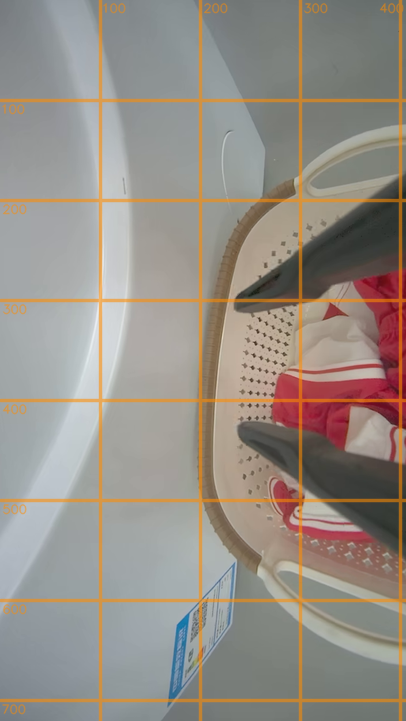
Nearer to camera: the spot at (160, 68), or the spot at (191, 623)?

the spot at (160, 68)

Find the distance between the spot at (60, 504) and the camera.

128 millimeters

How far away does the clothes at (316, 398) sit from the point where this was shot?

273 millimeters

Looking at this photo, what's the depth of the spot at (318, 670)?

266 millimeters

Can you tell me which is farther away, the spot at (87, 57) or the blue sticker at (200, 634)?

the blue sticker at (200, 634)

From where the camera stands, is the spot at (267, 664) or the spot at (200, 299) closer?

the spot at (200, 299)

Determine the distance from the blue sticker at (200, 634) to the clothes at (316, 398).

229 millimeters

